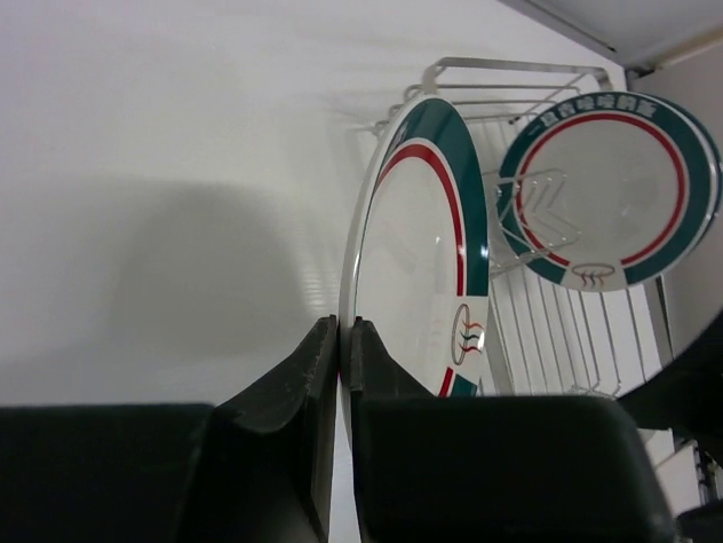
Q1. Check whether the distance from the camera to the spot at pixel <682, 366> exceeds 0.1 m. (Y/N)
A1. Y

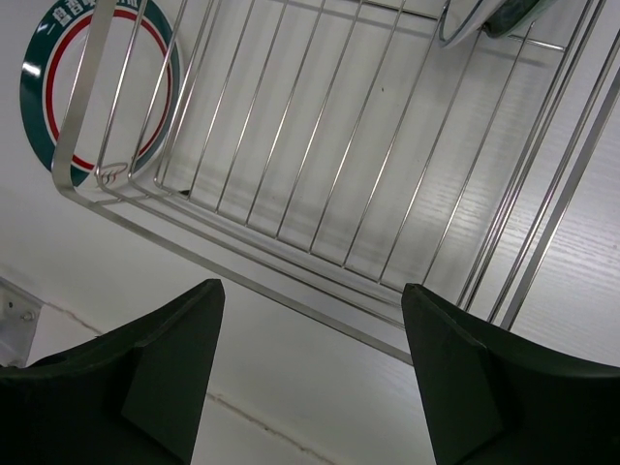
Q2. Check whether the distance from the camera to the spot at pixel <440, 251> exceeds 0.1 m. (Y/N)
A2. Y

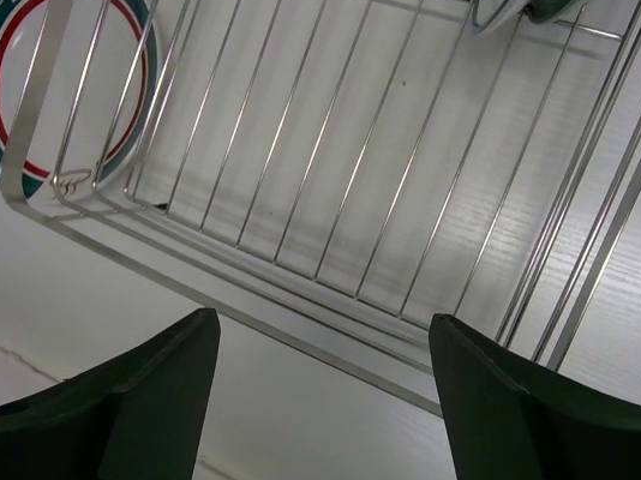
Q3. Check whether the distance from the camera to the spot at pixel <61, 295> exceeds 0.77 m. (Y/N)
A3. N

